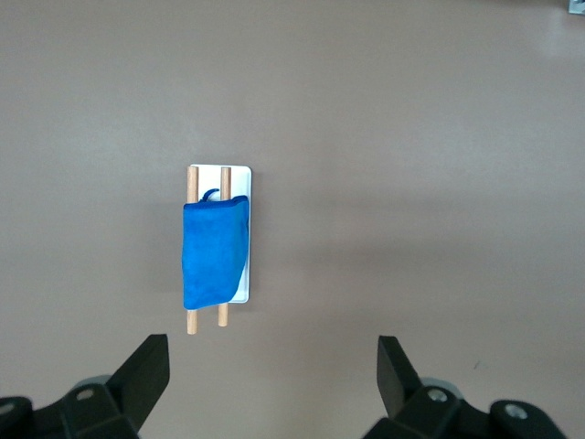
1. Does the camera see the point at (441, 64) from a shorter distance than the towel at (215, 253)?
no
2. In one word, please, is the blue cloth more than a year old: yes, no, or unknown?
Unknown
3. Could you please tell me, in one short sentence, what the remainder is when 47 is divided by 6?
The remainder is 5 when 47 is divided by 6.
4. How far does the camera sit from the point at (401, 94)? Roughly is fine. Write numbers in words.
twenty-four inches
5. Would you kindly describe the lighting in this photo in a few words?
Soft, fairly dim indoor lighting
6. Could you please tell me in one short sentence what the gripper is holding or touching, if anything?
The gripper doesn't appear to be holding or touching anything.
7. Depth to the point at (34, 147), please. Roughly is fine. Write numbers in words.
twenty-three inches
8. Tell me the distance from the camera to the point at (300, 193). Roughly is fine. Write numbers in words.
twenty-four inches
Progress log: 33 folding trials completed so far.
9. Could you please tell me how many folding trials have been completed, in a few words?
33 folding trials
